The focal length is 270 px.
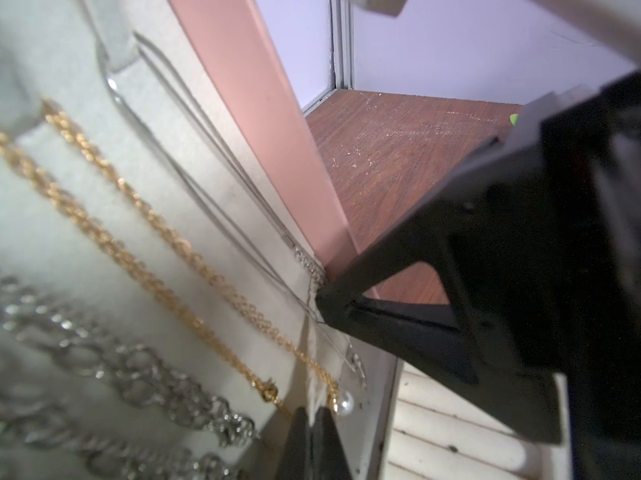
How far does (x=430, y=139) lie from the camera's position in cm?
39.2

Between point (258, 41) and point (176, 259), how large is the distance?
6.1cm

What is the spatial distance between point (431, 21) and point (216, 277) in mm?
549

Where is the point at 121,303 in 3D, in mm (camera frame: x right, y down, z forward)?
(-49, 15, 63)

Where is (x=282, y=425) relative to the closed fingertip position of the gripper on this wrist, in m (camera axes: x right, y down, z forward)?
(-0.010, 0.010, 0.007)

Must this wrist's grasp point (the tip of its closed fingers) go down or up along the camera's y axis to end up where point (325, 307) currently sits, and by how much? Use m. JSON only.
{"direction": "up", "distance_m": 0.029}

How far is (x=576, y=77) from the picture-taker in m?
0.42

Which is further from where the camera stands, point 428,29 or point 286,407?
point 428,29

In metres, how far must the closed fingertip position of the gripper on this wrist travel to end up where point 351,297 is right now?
0.04

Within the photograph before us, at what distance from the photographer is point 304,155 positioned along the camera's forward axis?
101 mm

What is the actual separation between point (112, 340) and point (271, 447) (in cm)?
6.8

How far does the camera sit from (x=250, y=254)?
9.3cm

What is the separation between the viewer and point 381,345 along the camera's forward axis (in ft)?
0.33

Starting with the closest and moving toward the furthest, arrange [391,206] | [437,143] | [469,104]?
1. [391,206]
2. [437,143]
3. [469,104]

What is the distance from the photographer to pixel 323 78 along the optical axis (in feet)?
1.84

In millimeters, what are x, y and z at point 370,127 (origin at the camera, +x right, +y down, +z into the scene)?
(76, -160, 433)

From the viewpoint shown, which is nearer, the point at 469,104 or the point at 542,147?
the point at 542,147

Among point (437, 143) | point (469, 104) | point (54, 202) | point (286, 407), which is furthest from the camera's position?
point (469, 104)

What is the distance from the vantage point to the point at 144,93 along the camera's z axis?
0.07 meters

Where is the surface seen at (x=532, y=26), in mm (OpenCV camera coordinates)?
(293, -278, 410)

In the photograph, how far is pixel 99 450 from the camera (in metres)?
0.06

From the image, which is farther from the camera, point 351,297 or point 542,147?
point 351,297

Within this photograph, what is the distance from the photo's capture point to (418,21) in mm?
470

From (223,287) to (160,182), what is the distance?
34mm

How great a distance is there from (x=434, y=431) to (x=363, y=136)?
0.36 m

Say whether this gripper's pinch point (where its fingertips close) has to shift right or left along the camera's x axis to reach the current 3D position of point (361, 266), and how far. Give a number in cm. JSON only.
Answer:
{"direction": "right", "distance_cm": 1.8}

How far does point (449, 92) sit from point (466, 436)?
514 mm
